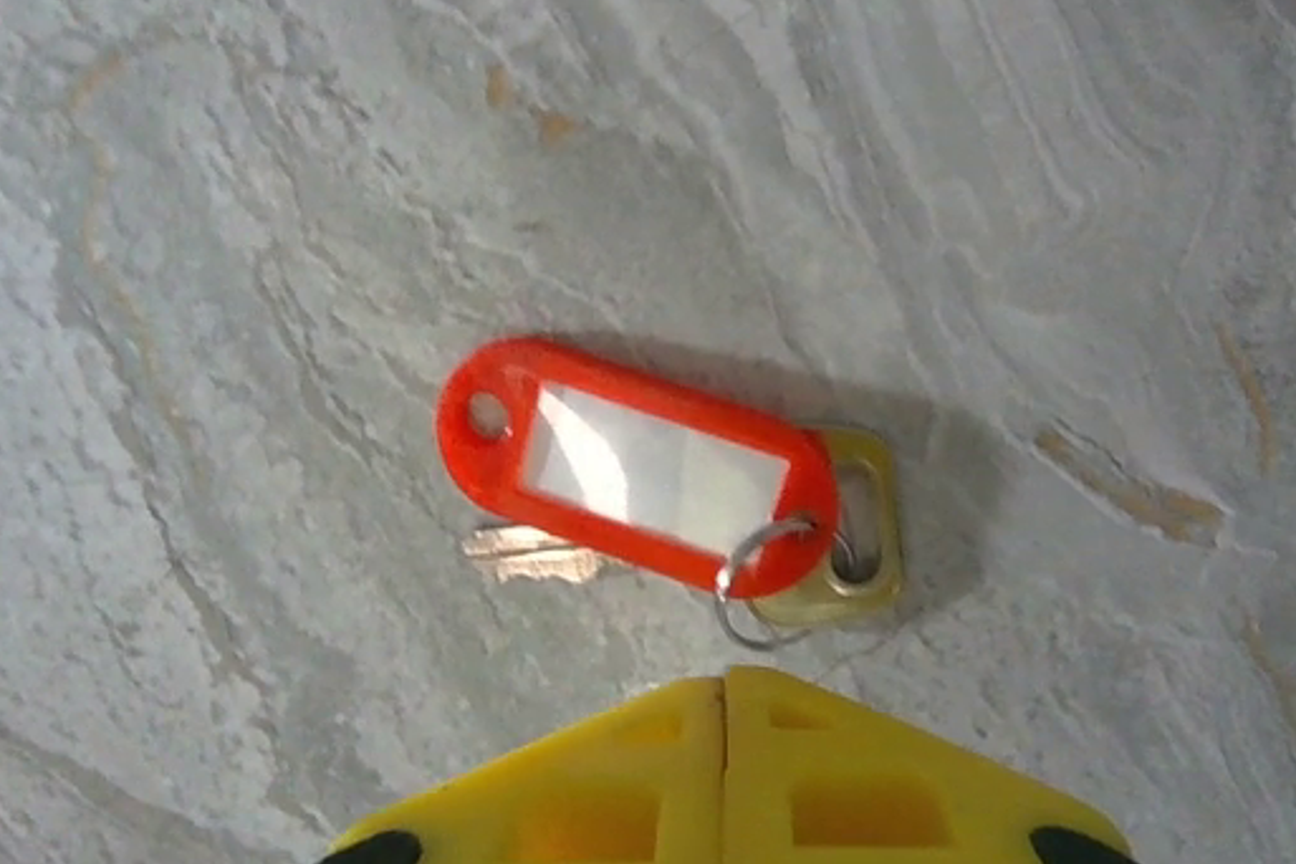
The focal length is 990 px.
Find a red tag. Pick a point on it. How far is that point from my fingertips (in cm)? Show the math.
Where the fingertips would meet: pixel (724, 723), depth ~ 9.3 cm
Red tag: pixel (655, 473), depth ~ 11.7 cm
Ahead = object depth - fingertip depth = 11.7 - 9.3 = 2.4 cm
Right of the fingertips ~ -0.8 cm
Down from the fingertips ~ -2.1 cm
Straight-line distance = sqrt(ahead**2 + right**2 + down**2) = sqrt(2.4**2 + (-0.8)**2 + (-2.1)**2) = 3.3 cm
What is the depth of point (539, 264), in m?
0.114
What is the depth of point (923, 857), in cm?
6.1
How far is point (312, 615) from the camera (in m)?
0.127
